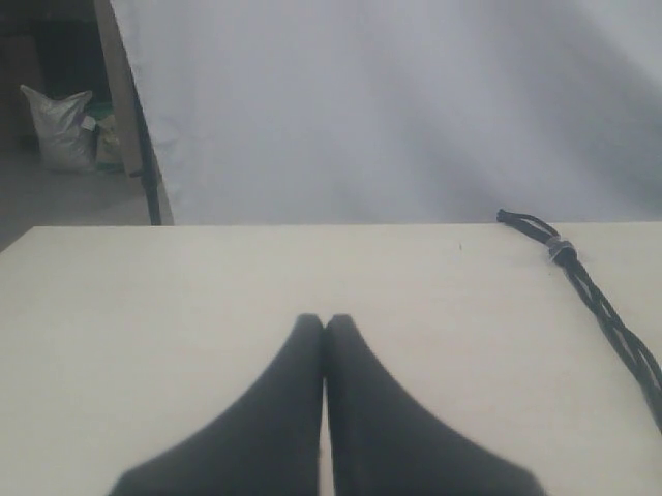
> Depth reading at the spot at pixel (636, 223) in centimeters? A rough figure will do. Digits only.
76
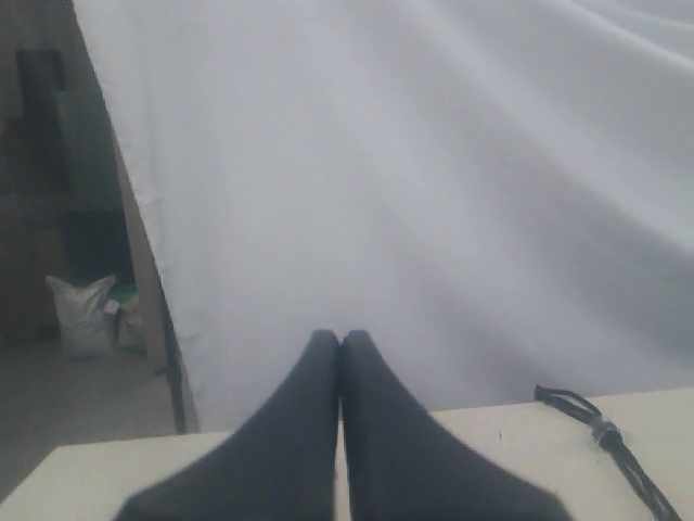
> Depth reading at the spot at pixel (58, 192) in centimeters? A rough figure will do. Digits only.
310
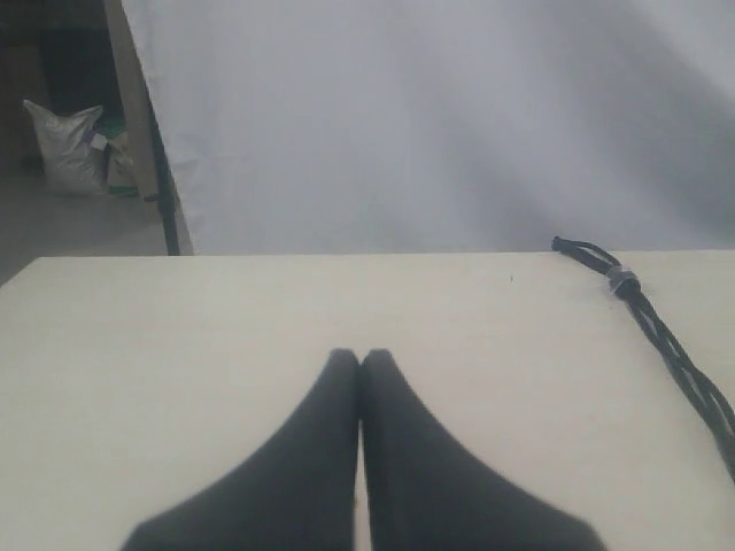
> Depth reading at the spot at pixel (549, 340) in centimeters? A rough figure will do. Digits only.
55
